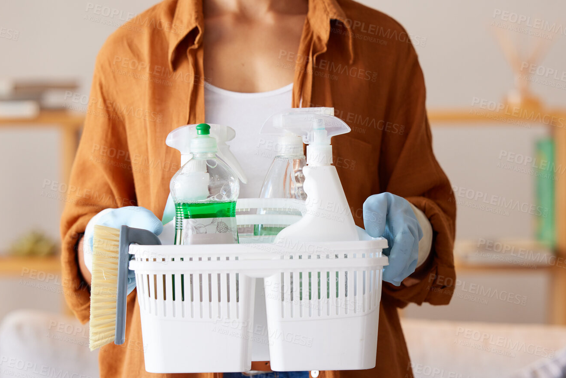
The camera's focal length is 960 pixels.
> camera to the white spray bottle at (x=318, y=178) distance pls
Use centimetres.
The camera is 111.3cm from the white spray bottle at (x=318, y=178).
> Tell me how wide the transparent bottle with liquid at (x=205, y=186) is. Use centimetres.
Maybe 8.8cm.
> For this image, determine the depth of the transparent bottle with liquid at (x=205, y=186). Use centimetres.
112.4cm or so.
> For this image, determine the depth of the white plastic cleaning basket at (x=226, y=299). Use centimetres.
Depth: 109.6cm.
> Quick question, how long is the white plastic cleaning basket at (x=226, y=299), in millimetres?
Estimated 277mm.
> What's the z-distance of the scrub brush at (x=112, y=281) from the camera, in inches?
44.9in from the camera.
